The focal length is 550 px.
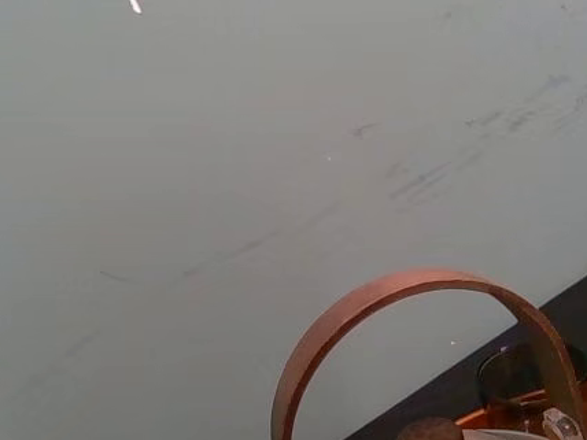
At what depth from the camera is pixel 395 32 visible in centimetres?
41.7

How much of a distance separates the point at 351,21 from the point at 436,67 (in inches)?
3.06

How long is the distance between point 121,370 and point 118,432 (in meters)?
0.05

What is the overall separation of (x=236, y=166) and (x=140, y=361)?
0.549 ft

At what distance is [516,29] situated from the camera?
44.0 cm

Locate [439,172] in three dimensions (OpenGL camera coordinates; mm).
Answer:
(118, 39, -447)

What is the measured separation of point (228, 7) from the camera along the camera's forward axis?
0.38m

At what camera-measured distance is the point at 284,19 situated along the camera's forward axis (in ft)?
1.29

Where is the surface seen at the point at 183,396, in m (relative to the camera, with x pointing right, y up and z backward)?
(-0.089, -0.142, -0.428)

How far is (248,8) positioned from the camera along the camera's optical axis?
0.39 m

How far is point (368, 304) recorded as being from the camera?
0.22 meters

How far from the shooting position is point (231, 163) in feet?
1.33

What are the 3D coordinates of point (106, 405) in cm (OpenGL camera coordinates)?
(-14.6, -14.5, -41.3)

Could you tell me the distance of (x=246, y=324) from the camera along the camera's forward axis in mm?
428

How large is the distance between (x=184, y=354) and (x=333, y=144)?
200 mm

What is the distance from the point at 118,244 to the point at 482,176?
295 mm

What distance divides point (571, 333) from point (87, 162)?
0.39 m

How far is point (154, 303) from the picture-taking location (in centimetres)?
40.7
